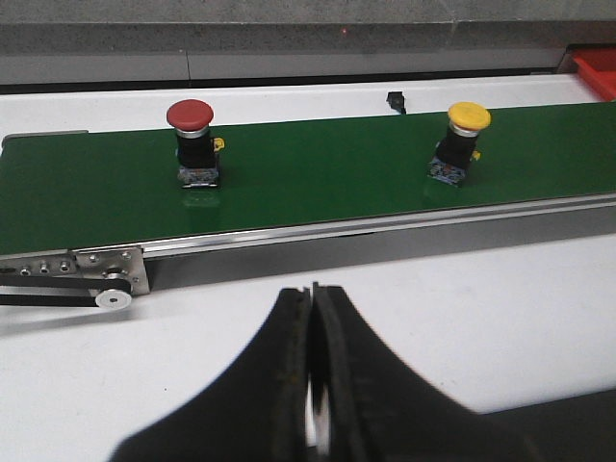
* **distance from camera to the spot at pixel column 457, row 124:** 0.42 m
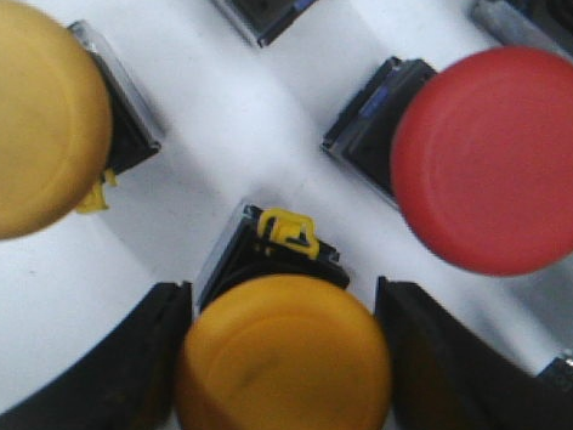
* **distance from camera to the spot at pixel column 278, row 86:** 0.17 m
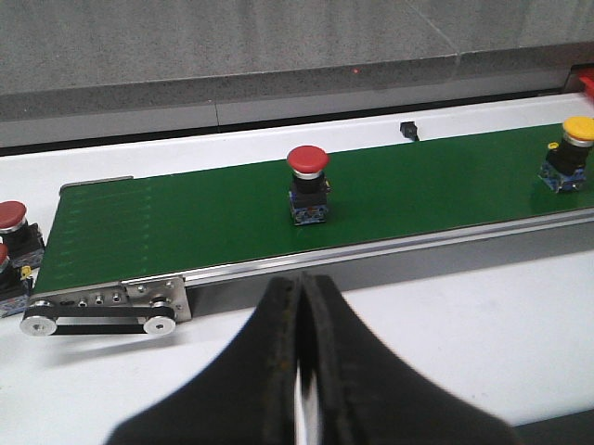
* **distance from camera to the spot at pixel column 77, row 34:** 0.64 m
